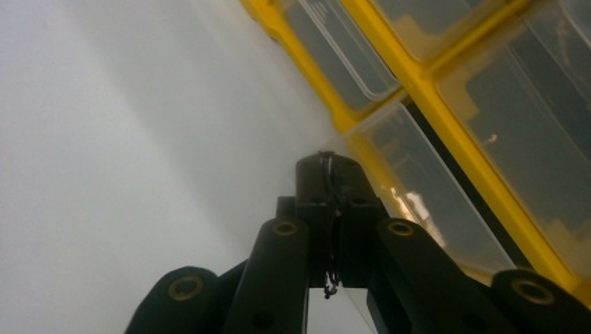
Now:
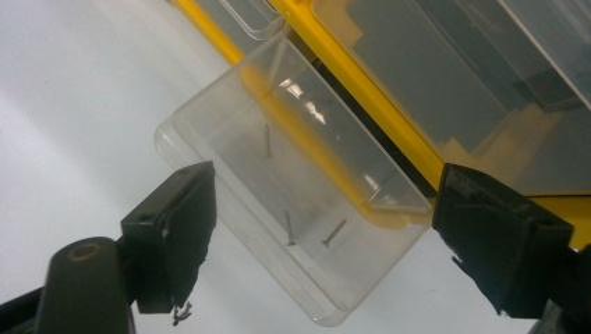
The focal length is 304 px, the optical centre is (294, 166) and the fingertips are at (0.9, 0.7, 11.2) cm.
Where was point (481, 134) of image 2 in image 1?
[583, 213]
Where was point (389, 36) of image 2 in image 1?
[503, 114]
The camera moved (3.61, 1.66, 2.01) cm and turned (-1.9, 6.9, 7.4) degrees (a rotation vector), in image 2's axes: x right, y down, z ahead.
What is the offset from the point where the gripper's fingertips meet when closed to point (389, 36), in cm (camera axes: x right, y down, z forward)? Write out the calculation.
Same point in image 1: (503, 114)
Lens distortion: small
Corrected for the turn = (503, 114) rotated by (1.9, -6.9, -7.4) degrees = (446, 85)
Shift in x = 446 - 389 = 57 px
Pixels from centre = 446 - 294 = 152 px
Depth = (focal length * move right - pixels from centre * move ahead) / shift = (304 * 3.61 - 152 * 2.01) / 57 = (1097.44 - 305.52) / 57 = 791.92 / 57 = 13.9 cm
Right of the camera = (x - centre x) * depth / focal length = (389 - 294) * 13.9 / 304 = 4.3 cm
Down from the camera = (y - centre y) * depth / focal length = (36 - 166) * 13.9 / 304 = -5.9 cm
From the fingertips = (right, down, depth) - fingertips = (4.3, -5.9, 13.9) - (0.9, 0.7, 11.2) = (3.4, -6.6, 2.7) cm
Would closing now pinch that exact spot? no
